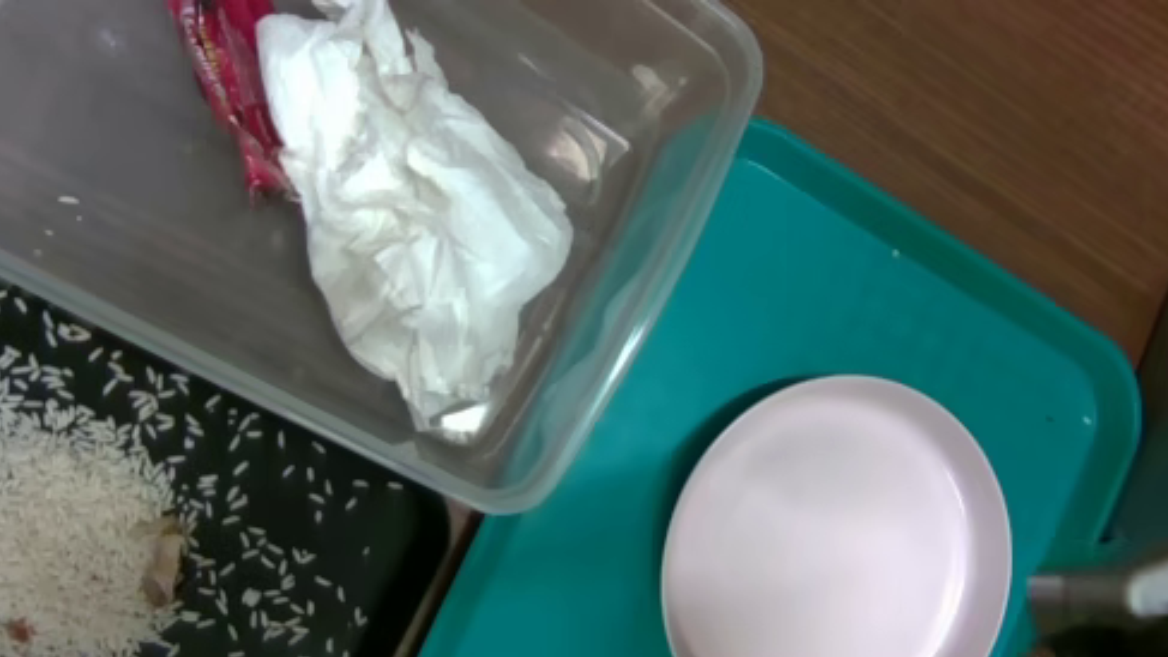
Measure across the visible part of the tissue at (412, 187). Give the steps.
Physical span ~ 8.7 cm
Edge pixels: (312, 273), (488, 124)
Apparent span = sqrt((488 - 312)**2 + (273 - 124)**2) = 231 px
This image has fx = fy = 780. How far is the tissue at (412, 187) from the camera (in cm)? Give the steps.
Distance from the camera = focal length * physical span / apparent span = 780 * 8.7 / 231 = 29.4 cm
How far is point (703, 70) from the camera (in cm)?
27.3
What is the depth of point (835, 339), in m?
0.386
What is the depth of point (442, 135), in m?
0.293
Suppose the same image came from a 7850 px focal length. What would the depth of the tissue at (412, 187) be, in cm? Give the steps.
Distance from the camera = focal length * physical span / apparent span = 7850 * 8.7 / 231 = 295.6 cm
